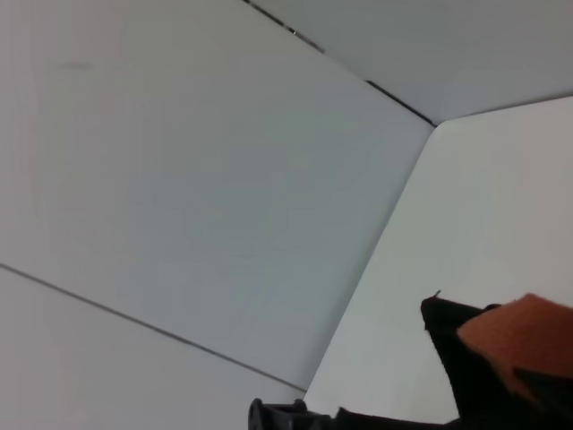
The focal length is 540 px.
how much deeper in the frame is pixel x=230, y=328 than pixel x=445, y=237 Approximately 0.095 metres.
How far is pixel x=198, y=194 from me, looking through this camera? Approximately 0.662 metres.
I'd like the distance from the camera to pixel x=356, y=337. Approximately 0.658 metres.
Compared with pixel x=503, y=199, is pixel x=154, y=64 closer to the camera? No.
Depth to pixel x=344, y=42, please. Approximately 0.651 metres.
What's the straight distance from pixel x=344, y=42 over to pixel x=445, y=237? Approximately 0.261 metres.
